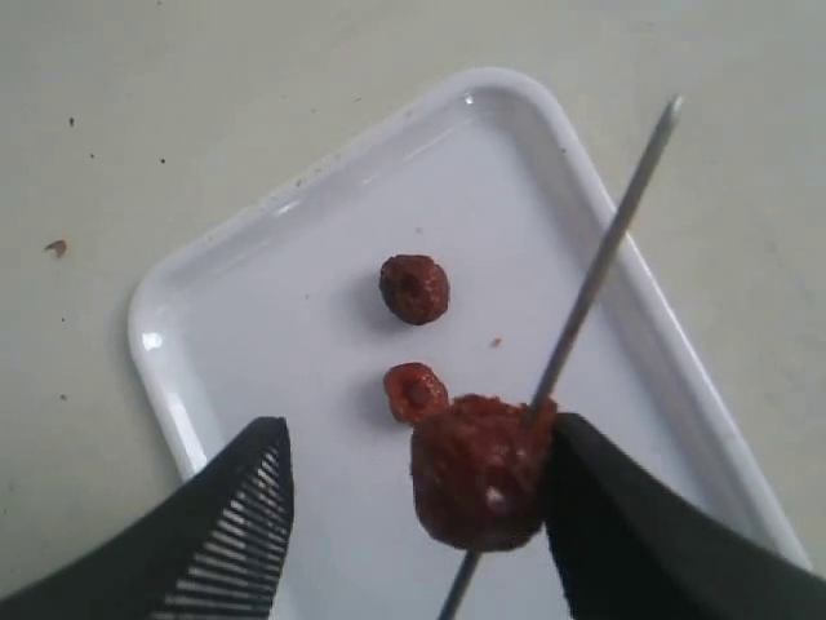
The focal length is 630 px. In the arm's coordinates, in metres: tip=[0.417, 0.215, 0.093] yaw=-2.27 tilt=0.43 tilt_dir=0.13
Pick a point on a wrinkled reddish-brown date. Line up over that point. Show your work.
Wrinkled reddish-brown date: at (478, 461)
Going straight down, the gripper lands at: (419, 463)
Error right in the image ≈ 0.013 m
Error up in the image ≈ 0.006 m
Image right, in the arm's axes = (cos(yaw), sin(yaw)) = (cos(-2.27), sin(-2.27)) = (-0.644, -0.765)
Image up, in the arm's axes = (-sin(yaw), cos(yaw)) = (0.765, -0.644)
Move = error right × image right + error up × image up = 0.013 × (-0.644, -0.765) + 0.006 × (0.765, -0.644) = (-0.004, -0.014) m
Goal = tip + move = (0.417, 0.215) + (-0.004, -0.014) = (0.413, 0.201) m
Distance to move = √((-0.004)² + (-0.014)²) = 0.015 m
Lined up already (within 0.02 m)? 0.015 < 0.02, so yes
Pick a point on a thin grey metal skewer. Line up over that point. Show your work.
Thin grey metal skewer: at (614, 233)
Going straight down, the gripper lands at: (419, 463)
Error right in the image ≈ 0.033 m
Error up in the image ≈ 0.046 m
Image right, in the arm's axes = (cos(yaw), sin(yaw)) = (cos(-2.27), sin(-2.27)) = (-0.644, -0.765)
Image up, in the arm's axes = (-sin(yaw), cos(yaw)) = (0.765, -0.644)
Move = error right × image right + error up × image up = 0.033 × (-0.644, -0.765) + 0.046 × (0.765, -0.644) = (0.014, -0.055) m
Goal = tip + move = (0.417, 0.215) + (0.014, -0.055) = (0.431, 0.160) m
Distance to move = √(0.014² + (-0.055)²) = 0.057 m
Lined up already (within 0.02 m)? 0.057 ≥ 0.02, so no
